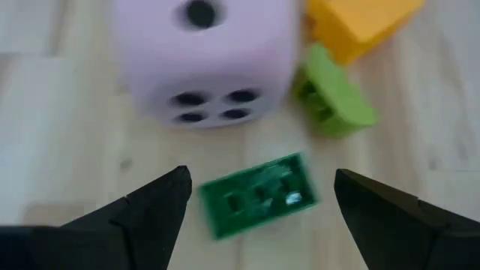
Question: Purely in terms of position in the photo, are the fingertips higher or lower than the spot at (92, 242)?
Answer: The fingertips are higher in the photo.

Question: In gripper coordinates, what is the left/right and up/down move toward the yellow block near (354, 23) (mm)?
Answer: To center the yellow block near (354, 23) on the tool axis, the gripper moves 66 mm right and 70 mm up.

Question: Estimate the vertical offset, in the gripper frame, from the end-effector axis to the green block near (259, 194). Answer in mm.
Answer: The up/down offset of the green block near (259, 194) from the tool axis, in the gripper's frame, is 24 mm down.

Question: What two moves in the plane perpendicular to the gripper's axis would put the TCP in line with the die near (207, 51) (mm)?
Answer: To line the gripper up with the die near (207, 51) in its own frame, it should move 23 mm left and 53 mm up.

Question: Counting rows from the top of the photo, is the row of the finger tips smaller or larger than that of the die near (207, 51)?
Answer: The row number is larger for the finger tips.

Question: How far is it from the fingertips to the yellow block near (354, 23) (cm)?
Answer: Measured at the fingertips, my distance to the yellow block near (354, 23) is 12.8 cm.

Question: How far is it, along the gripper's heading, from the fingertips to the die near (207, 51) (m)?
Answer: Along where the gripper points, the separation between its tips and the die near (207, 51) is 0.005 m.

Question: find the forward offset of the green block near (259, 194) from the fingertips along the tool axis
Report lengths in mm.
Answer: Projected onto the approach axis, the distance from the fingertips to the green block near (259, 194) comes to 23 mm.

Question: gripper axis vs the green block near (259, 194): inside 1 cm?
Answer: Nope.

